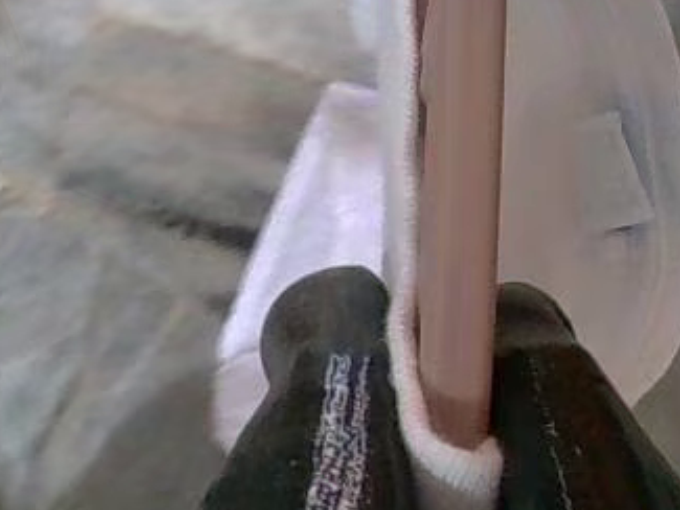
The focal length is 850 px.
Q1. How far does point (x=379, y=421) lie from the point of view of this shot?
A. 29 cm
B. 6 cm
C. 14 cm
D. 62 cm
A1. B.

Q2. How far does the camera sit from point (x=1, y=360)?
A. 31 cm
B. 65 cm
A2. B.

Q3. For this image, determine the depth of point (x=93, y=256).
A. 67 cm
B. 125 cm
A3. A.

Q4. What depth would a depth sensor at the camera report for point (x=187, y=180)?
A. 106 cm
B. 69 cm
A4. B.

